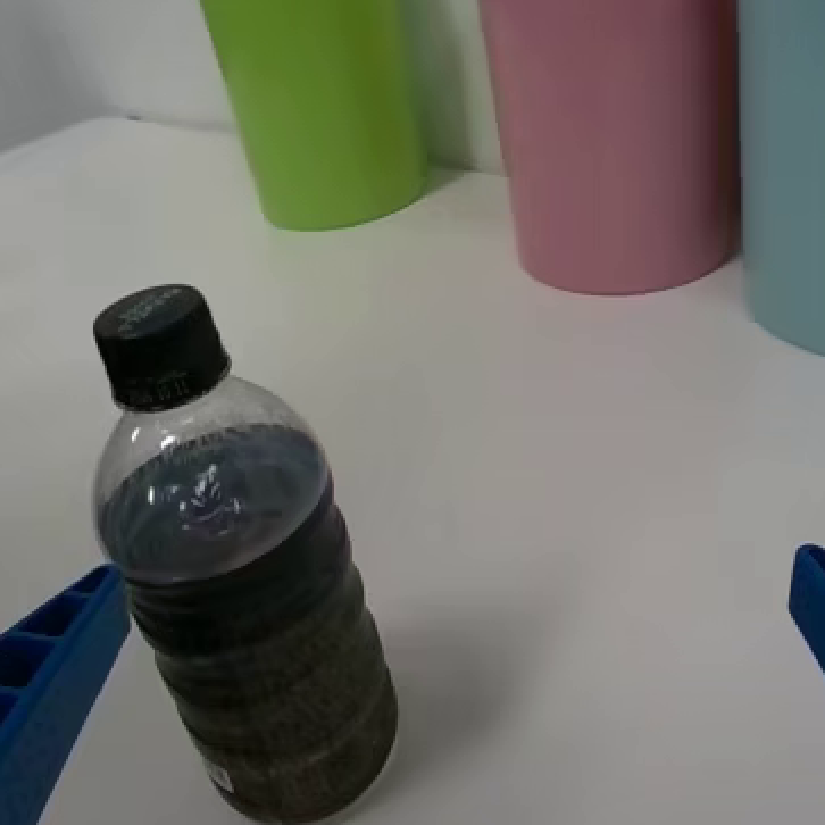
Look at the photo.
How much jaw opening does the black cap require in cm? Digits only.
2.9
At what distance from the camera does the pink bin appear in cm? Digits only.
49.3
